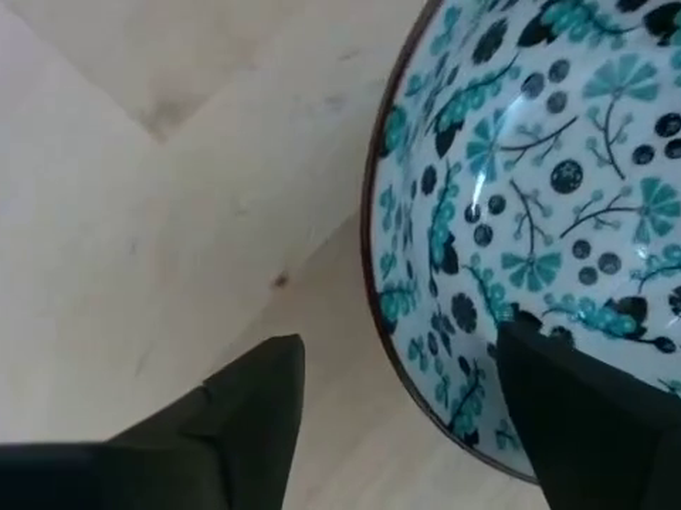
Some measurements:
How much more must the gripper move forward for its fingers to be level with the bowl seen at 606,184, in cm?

2.5 centimeters

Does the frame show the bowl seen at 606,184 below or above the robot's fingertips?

Above

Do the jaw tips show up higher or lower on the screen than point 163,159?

Lower

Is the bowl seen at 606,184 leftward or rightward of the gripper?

Right

